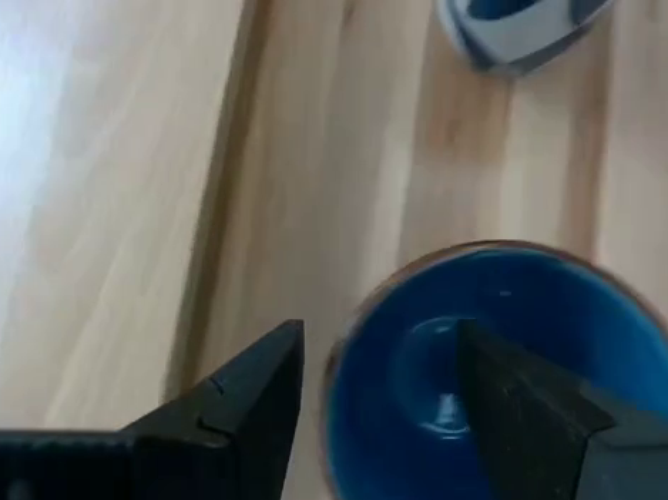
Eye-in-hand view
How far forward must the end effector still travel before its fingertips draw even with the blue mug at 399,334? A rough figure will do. 7 centimeters ahead.
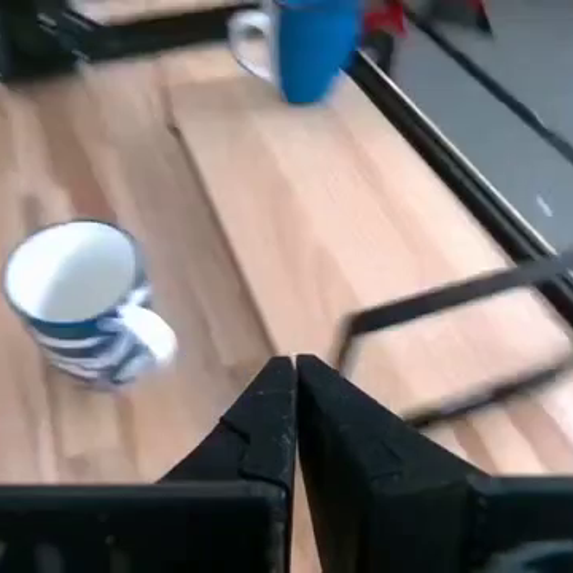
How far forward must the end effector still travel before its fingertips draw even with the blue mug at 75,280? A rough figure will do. 23 centimeters ahead.
